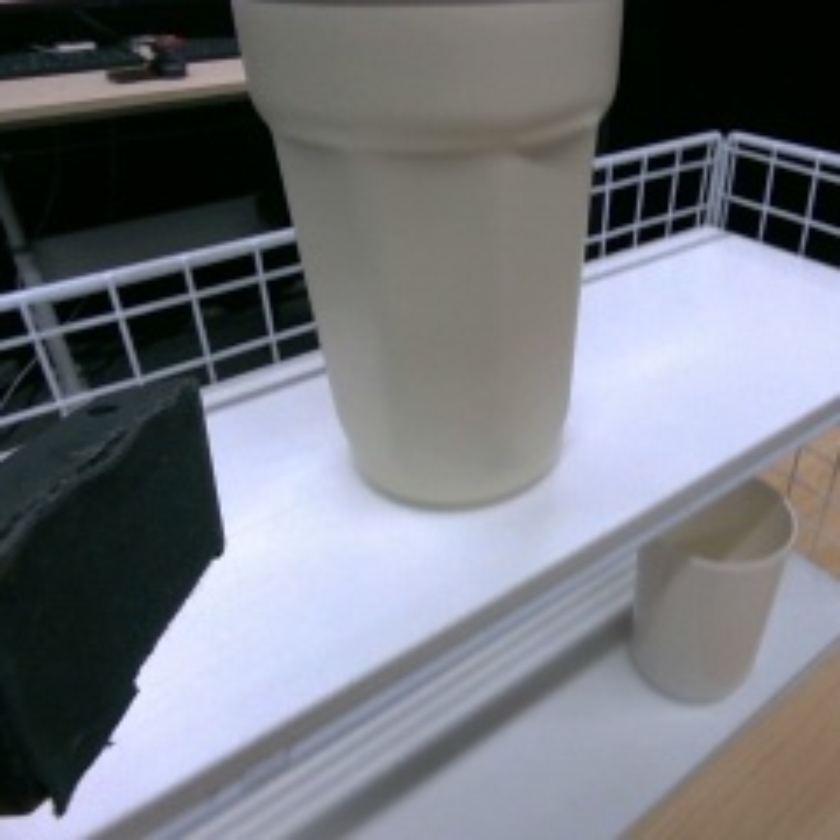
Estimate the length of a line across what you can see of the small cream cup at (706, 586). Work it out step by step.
Real span: about 6.4 cm
Edges: (639, 564), (772, 608)
Apparent span = sqrt((772 - 639)^2 + (608 - 564)^2) = 140 px
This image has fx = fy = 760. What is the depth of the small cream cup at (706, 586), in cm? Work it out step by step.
Distance from the camera = focal length * real span / apparent span = 760 * 6.4 / 140 = 34.7 cm
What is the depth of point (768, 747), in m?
0.38
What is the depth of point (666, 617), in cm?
35.5
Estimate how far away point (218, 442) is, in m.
0.25
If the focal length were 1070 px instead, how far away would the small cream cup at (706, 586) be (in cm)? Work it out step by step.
Distance from the camera = focal length * real span / apparent span = 1070 * 6.4 / 140 = 48.9 cm
